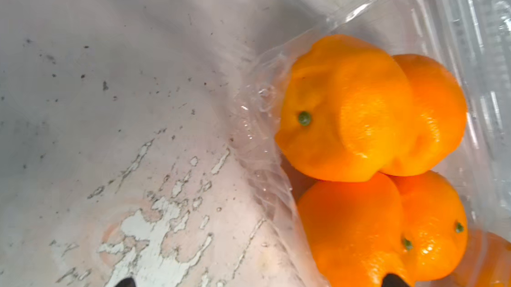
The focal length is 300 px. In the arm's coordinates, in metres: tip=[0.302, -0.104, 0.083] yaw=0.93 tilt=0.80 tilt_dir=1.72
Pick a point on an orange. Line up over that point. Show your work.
Orange: at (346, 105)
Where the gripper would land: (170, 219)
Offset right in the picture ~ 0.056 m
Offset up in the picture ~ 0.053 m
Picture right, in the arm's axes = (cos(yaw), sin(yaw)) = (cos(0.93), sin(0.93)) = (0.598, 0.802)
Picture up, in the arm's axes = (-sin(yaw), cos(yaw)) = (-0.802, 0.598)
Move = offset right * picture right + offset up * picture up = 0.056 * (0.598, 0.802) + 0.053 * (-0.802, 0.598) = (-0.009, 0.077) m
Goal = tip + move = (0.302, -0.104) + (-0.009, 0.077) = (0.293, -0.027) m
Distance to move = sqrt((-0.009)**2 + 0.077**2) = 0.078 m
Lined up already (within 0.02 m)? 0.078 >= 0.02, so no
